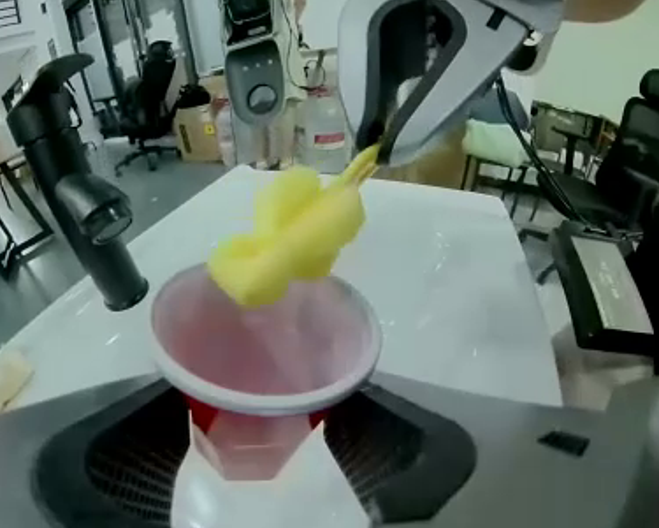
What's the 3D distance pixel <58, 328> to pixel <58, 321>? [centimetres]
0.8 cm
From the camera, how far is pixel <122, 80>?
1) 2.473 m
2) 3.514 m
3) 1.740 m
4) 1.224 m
1) 2.473 m
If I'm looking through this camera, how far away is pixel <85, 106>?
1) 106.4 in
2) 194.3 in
1) 106.4 in
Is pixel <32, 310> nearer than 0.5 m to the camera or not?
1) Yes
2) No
2) No
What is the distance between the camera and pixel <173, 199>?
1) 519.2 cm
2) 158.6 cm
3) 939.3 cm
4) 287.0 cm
2) 158.6 cm
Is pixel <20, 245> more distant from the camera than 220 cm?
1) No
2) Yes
1) No
